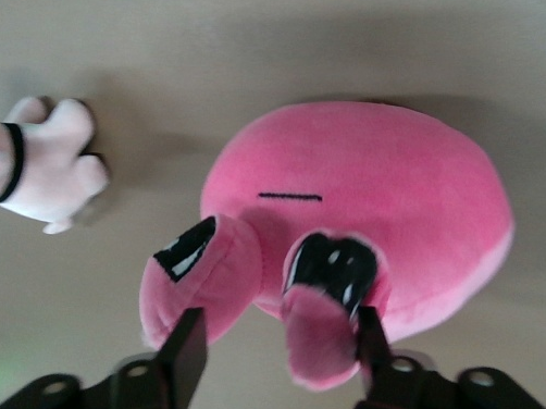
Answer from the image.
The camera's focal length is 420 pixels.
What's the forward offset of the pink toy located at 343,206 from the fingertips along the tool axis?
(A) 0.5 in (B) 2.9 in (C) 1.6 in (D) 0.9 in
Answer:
C
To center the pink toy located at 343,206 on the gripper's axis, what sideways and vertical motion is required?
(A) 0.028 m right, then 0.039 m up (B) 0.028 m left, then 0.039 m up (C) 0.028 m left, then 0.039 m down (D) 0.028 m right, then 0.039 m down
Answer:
A
